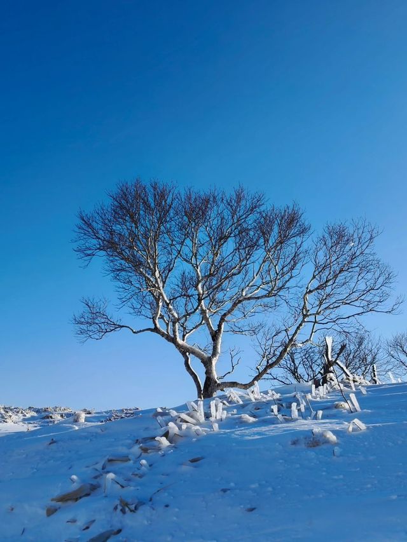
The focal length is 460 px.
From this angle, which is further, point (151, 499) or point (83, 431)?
point (83, 431)

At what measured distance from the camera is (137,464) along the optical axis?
2.98 m

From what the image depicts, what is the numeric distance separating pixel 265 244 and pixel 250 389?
743 centimetres

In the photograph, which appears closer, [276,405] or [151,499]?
[151,499]

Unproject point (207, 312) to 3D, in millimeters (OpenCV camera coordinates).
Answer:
(114, 1154, 12531)

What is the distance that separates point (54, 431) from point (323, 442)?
9.30 feet

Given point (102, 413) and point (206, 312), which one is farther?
point (206, 312)

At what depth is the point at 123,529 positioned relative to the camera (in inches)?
89.2

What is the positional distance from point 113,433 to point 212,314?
29.7 feet

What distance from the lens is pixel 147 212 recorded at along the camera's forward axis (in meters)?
12.1

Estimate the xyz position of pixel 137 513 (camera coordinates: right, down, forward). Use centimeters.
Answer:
(-34, 125, 236)

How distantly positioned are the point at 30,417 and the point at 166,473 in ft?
20.7

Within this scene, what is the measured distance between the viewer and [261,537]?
6.33ft

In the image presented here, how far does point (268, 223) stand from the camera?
12.6m

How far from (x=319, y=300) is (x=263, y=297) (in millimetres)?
1544

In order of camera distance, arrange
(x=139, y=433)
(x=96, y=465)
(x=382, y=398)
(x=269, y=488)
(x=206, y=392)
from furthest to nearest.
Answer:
(x=206, y=392)
(x=382, y=398)
(x=139, y=433)
(x=96, y=465)
(x=269, y=488)

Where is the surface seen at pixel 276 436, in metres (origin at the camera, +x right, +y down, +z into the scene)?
(0.48, 1.09, 2.98)

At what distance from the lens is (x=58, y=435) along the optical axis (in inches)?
161

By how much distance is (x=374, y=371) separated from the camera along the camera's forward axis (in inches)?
354

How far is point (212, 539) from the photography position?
2010 mm

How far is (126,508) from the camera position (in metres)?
2.40

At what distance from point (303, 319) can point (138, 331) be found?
14.9 feet

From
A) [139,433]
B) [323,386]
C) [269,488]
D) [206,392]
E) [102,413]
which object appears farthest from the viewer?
[206,392]
